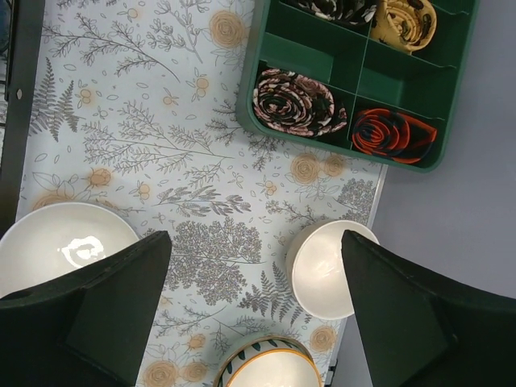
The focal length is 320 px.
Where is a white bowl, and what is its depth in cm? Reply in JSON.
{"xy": [316, 273], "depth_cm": 40.8}
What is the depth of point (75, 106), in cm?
31.0
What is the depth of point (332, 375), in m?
0.47
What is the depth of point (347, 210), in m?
0.42
